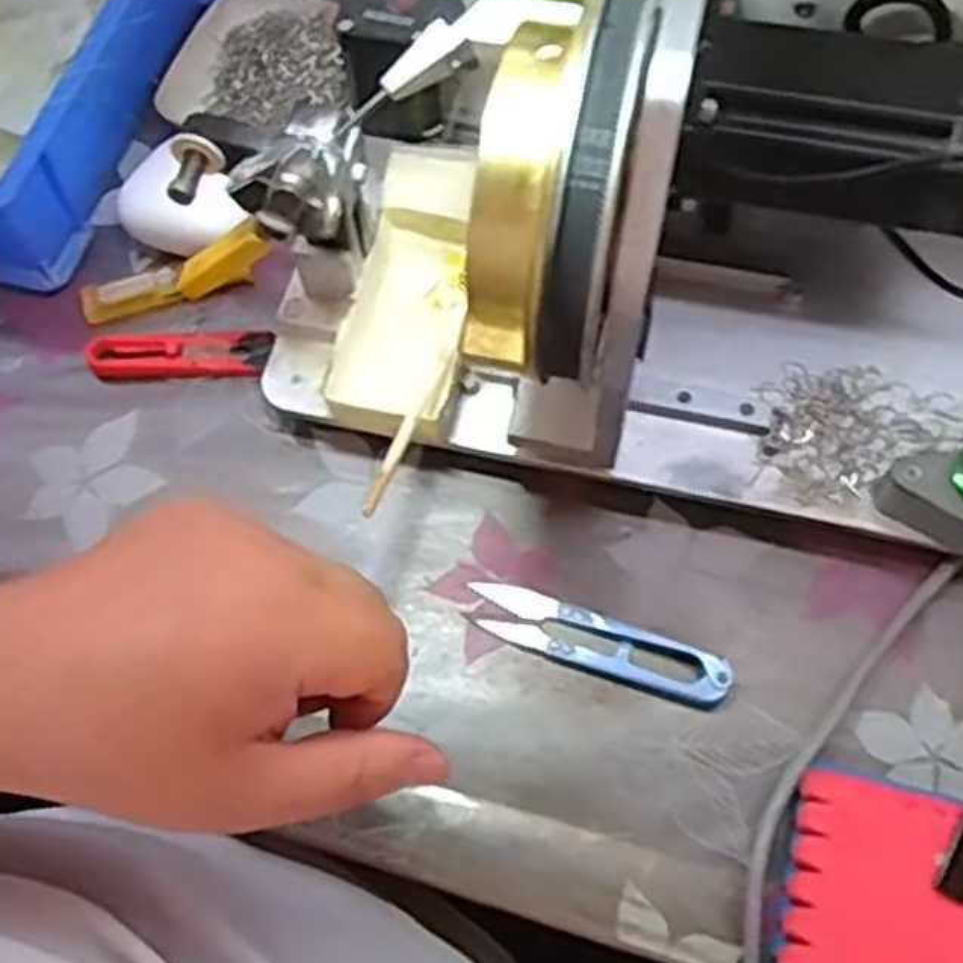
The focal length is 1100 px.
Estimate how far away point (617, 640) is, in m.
0.420
